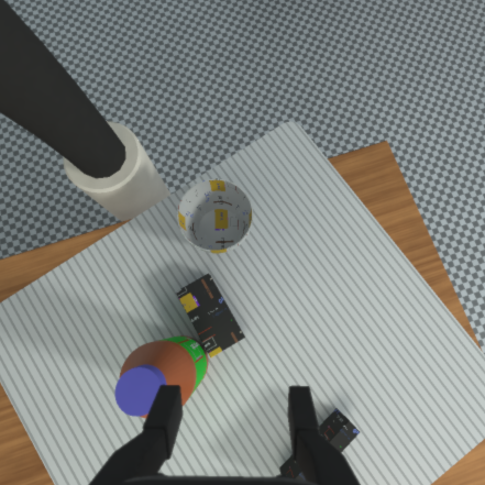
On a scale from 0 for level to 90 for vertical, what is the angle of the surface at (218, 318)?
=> 0 degrees
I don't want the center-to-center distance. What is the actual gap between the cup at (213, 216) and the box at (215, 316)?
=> 22 millimeters
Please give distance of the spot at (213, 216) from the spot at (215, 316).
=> 116 millimeters
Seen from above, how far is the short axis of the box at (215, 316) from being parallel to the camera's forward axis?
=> 60 degrees
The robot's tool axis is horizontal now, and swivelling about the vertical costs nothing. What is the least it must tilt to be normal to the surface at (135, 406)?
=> 90 degrees
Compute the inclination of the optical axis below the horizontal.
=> 76 degrees
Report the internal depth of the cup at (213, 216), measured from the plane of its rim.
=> 49 millimeters
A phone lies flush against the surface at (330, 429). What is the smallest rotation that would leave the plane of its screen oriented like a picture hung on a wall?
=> 0 degrees
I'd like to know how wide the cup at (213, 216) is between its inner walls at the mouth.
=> 73 millimeters
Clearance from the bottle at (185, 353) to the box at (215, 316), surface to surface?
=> 4 millimeters
